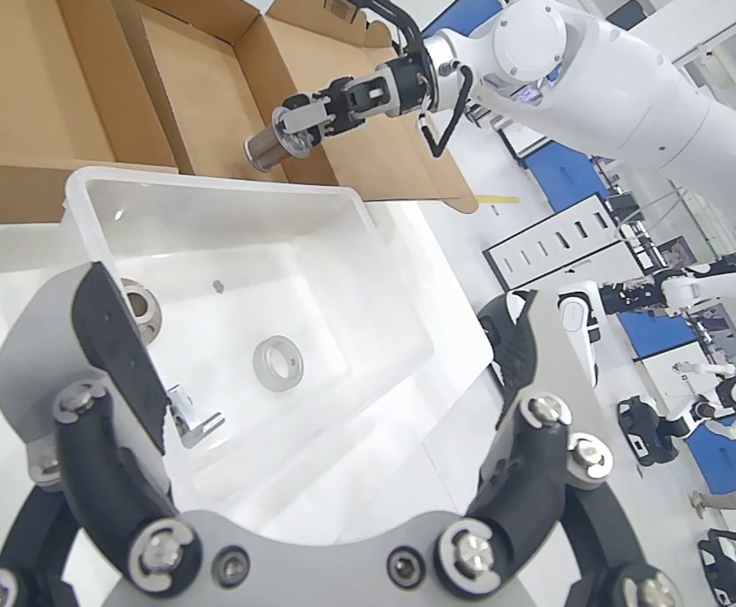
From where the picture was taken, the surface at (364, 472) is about 0.444 m away.
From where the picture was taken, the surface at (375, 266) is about 0.449 m away.
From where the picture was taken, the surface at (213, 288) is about 0.379 m away.
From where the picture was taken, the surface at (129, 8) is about 0.337 m away.
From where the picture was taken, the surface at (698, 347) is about 3.766 m away.
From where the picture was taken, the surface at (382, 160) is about 0.603 m away.
